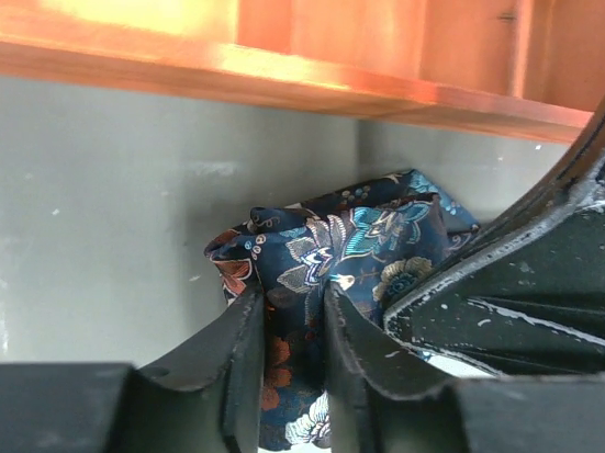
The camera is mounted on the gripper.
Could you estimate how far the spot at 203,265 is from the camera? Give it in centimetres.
15.8 cm
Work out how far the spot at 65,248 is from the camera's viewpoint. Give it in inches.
5.4 in
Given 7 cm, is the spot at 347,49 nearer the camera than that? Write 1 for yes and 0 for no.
0
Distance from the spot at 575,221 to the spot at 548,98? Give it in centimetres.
14.7 cm
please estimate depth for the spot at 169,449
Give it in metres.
0.050 m
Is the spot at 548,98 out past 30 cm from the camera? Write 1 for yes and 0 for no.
0
